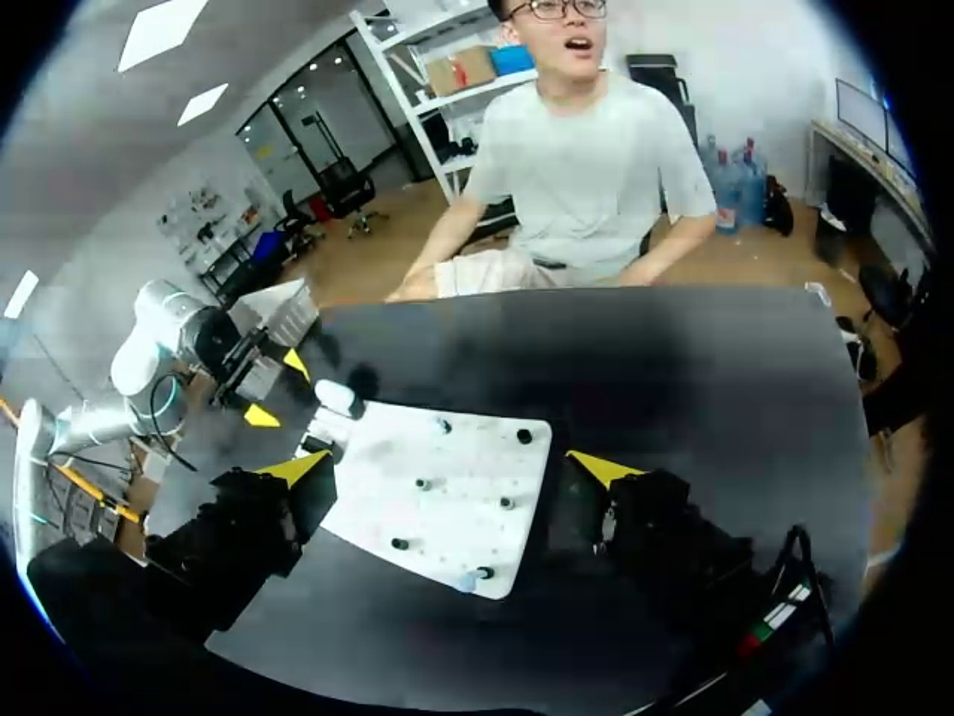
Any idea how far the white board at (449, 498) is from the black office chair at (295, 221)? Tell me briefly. Close to 4359 millimetres.
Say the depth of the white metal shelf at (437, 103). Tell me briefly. Its depth is about 1375 millimetres.
